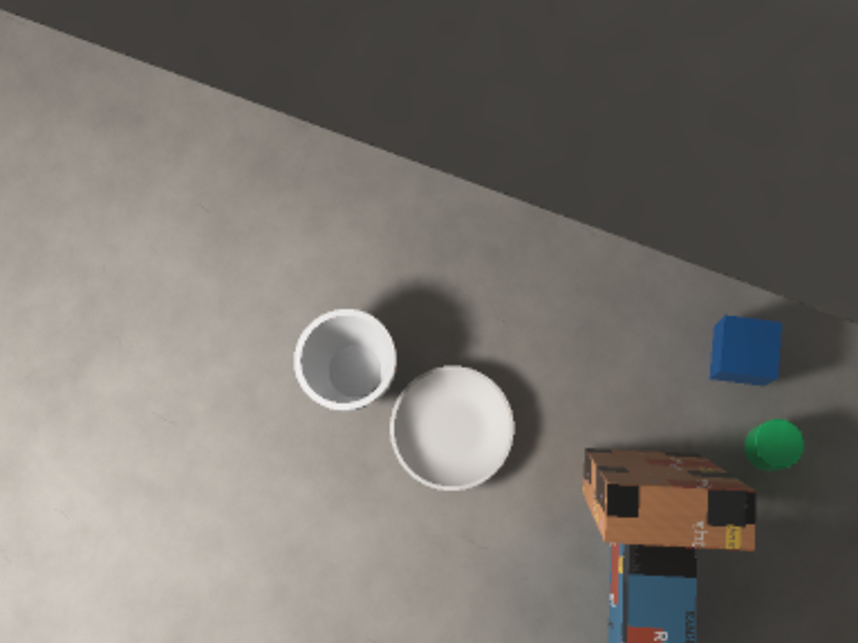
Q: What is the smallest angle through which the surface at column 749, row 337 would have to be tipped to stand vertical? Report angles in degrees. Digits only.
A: 90
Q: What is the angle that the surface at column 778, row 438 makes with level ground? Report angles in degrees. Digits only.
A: 0
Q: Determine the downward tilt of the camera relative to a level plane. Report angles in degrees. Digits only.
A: 79
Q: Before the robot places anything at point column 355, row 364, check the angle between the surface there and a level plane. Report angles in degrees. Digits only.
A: 0
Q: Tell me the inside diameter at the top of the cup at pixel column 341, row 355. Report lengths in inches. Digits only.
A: 2.6
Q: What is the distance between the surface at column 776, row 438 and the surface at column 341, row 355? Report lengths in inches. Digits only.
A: 13.6
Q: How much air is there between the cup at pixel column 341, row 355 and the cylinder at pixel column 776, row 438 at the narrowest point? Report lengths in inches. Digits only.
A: 10.9
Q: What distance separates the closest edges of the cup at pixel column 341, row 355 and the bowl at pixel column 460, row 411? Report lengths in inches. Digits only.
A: 0.5
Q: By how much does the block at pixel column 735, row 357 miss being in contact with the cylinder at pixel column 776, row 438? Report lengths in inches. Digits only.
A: 1.2
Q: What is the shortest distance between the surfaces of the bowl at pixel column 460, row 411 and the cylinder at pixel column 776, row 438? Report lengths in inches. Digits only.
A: 7.2
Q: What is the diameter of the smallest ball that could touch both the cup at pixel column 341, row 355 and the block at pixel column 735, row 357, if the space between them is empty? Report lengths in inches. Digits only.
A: 9.7
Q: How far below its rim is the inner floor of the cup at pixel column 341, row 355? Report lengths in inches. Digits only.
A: 2.4
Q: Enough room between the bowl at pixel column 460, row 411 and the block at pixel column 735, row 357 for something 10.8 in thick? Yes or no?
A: No.
